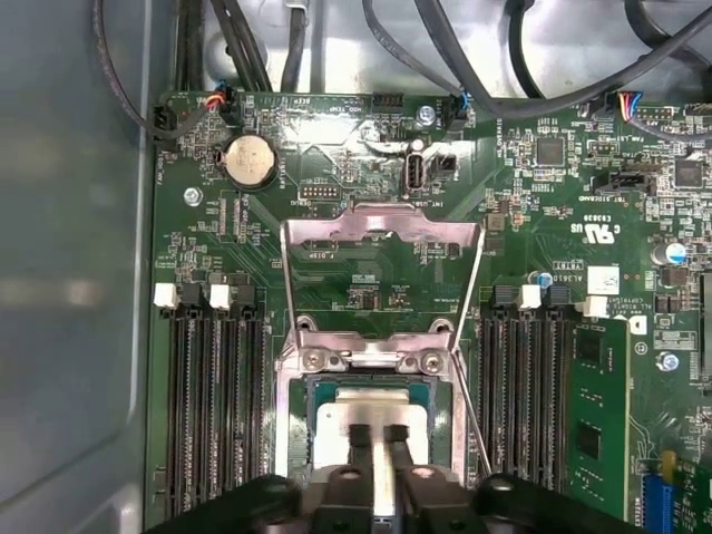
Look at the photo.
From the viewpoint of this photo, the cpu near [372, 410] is 6.5 in away.
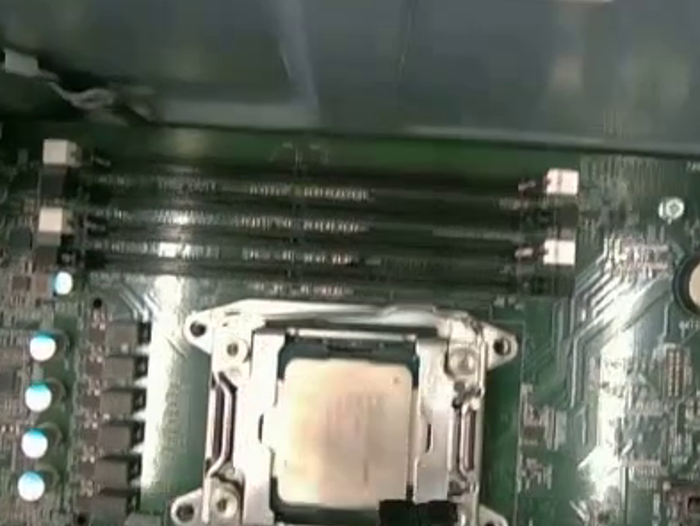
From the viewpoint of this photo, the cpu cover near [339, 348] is 8.5 in away.
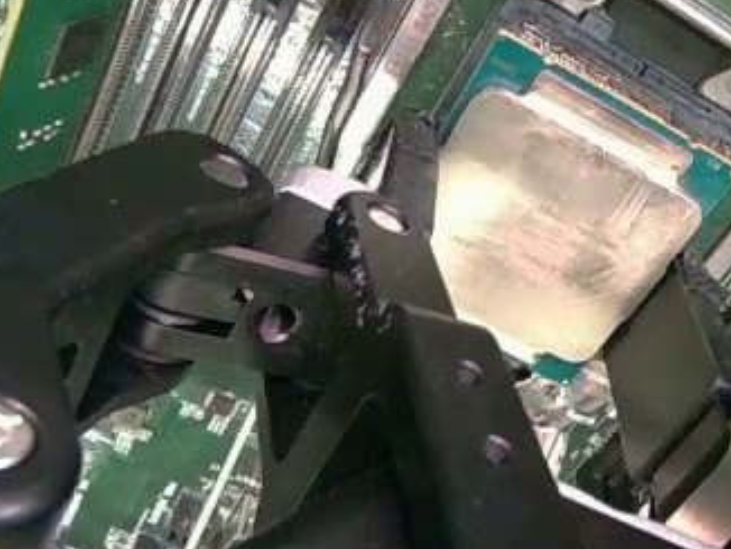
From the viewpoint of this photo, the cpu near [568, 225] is 5.5 in away.
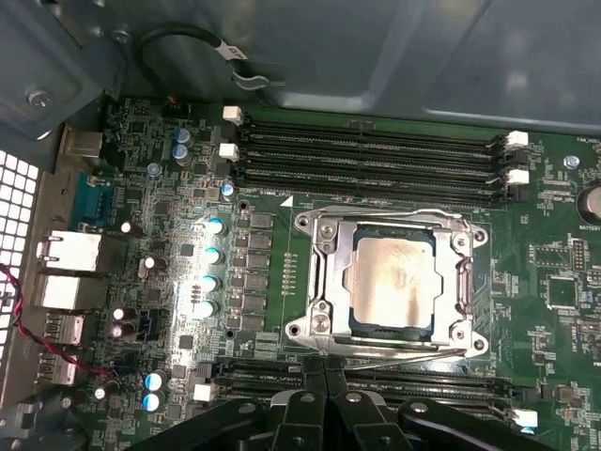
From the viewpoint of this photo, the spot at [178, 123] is 8.0 in away.
